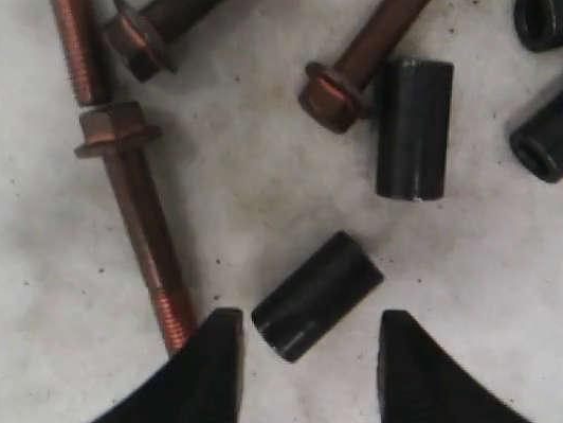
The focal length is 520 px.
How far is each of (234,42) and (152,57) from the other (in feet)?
0.078

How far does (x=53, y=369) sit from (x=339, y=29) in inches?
4.74

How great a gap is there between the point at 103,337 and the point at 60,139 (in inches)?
2.17

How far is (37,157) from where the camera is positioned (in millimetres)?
135

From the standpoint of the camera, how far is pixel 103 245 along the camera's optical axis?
0.142m

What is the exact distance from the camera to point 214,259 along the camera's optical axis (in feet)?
0.480

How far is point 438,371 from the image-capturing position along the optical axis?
0.087 meters

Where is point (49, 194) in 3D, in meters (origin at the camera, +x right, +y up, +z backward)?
(-0.060, 0.004, -0.138)

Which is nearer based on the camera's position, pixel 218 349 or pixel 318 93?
pixel 218 349

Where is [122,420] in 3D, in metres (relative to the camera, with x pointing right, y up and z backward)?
(-0.022, -0.029, -0.074)

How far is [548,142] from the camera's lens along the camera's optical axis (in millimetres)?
131

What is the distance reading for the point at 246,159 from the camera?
14.1 centimetres

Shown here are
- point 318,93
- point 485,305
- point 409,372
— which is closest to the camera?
point 409,372

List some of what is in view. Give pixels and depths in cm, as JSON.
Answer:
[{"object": "bolt", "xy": [137, 210], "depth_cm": 12.7}]

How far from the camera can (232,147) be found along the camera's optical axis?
0.458ft

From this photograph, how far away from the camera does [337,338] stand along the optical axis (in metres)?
0.156

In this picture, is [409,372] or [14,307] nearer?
[409,372]
